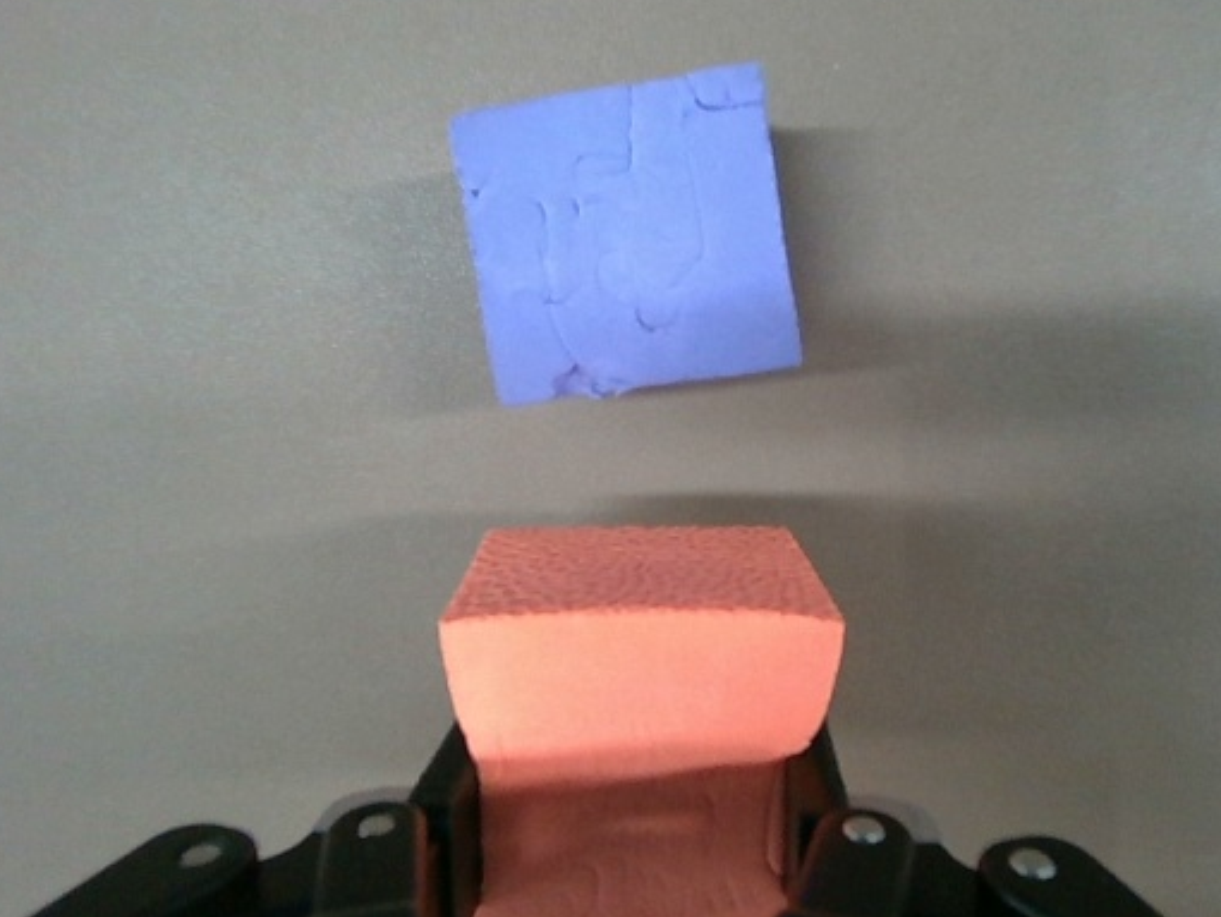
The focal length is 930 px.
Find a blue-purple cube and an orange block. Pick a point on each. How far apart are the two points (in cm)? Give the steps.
Blue-purple cube: at (623, 202), depth ≈ 17.8 cm
Orange block: at (638, 673), depth ≈ 12.9 cm
Offset in the image plane ≈ 7.8 cm
Depth offset = 17.8 − 12.9 = 4.9 cm
Total distance = √(offset in the image plane² + depth offset²) = √(7.8² + 4.9²) = 9.2 cm
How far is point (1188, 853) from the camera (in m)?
0.26
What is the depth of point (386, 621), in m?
0.26
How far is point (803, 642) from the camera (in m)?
0.13
